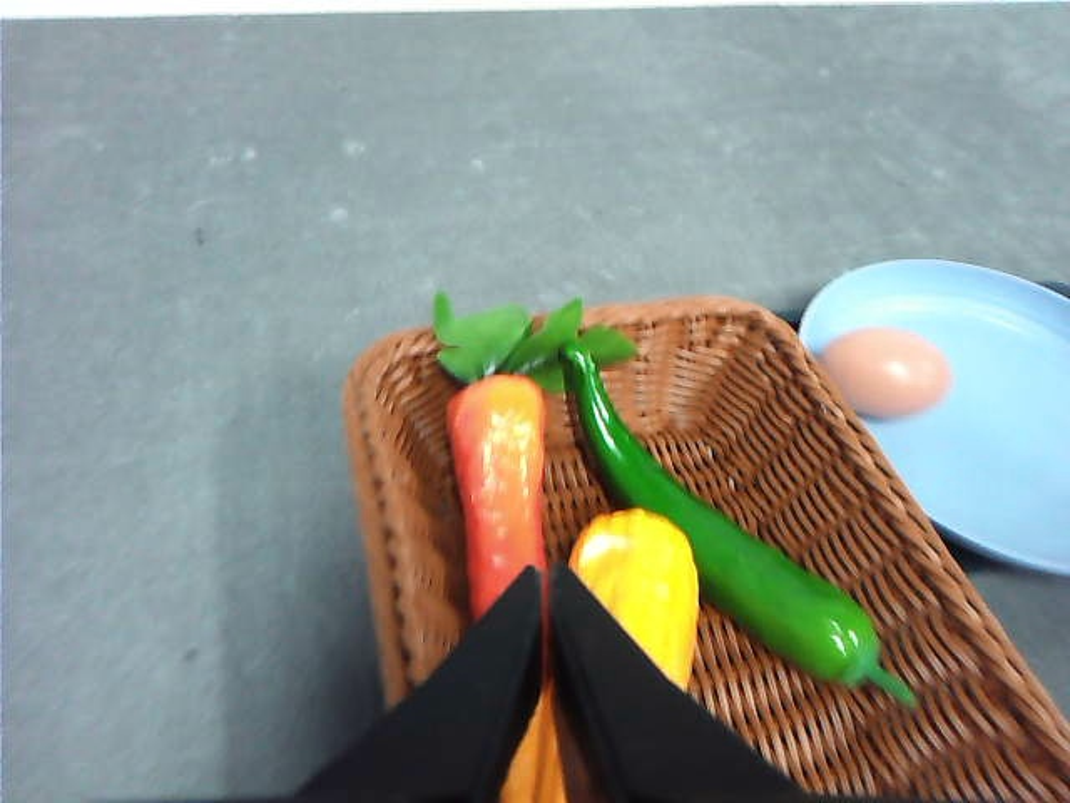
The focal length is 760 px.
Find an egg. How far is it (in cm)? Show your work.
Pixel: (890, 372)
Edge pixels: (861, 329), (919, 411)
Apparent size = √((919 - 861)² + (411 - 329)²) = 100 px
Physical size ≈ 4.9 cm
Depth = focal length × physical size / apparent size = 760 × 4.9 / 100 = 37.2 cm
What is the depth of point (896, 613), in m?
0.276
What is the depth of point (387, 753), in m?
0.073
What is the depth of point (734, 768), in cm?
7.1
